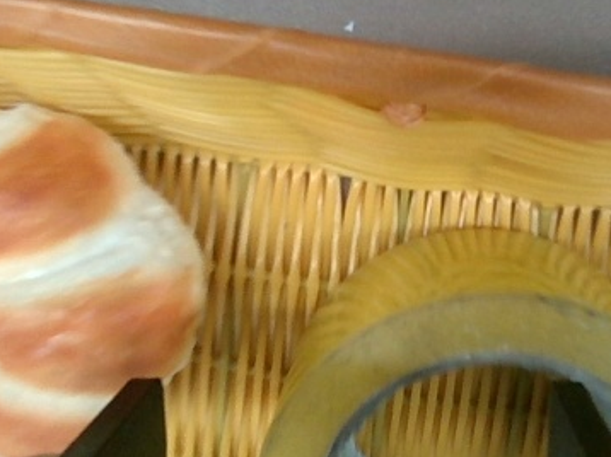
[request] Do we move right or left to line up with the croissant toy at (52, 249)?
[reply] left
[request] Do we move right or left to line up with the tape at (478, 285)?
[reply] right
